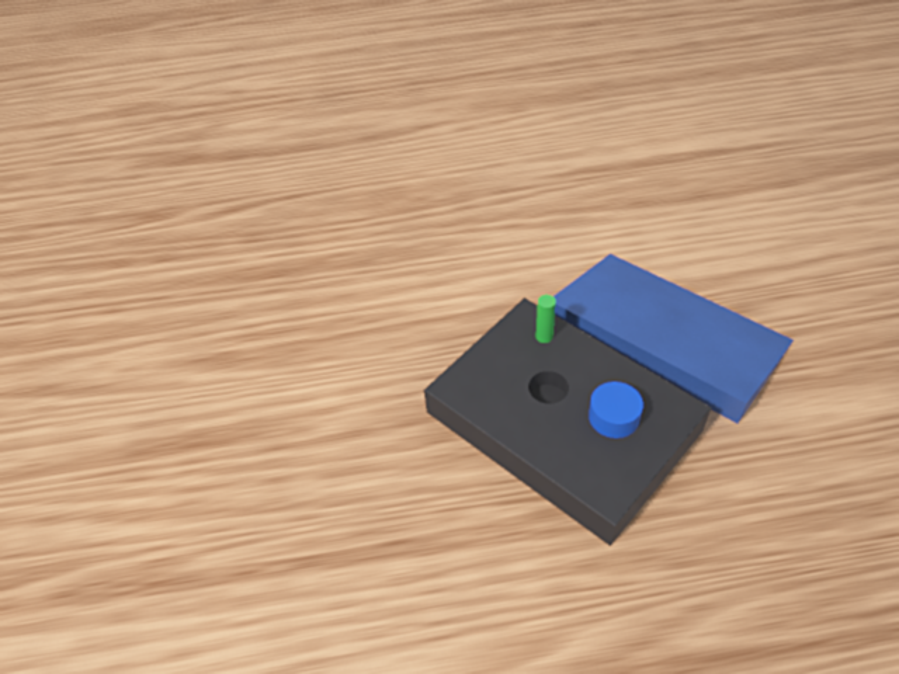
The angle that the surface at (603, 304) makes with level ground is 15 degrees.
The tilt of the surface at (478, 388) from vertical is 90 degrees.
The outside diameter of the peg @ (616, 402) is 2.2 cm.
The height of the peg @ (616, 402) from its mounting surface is 1.1 cm.
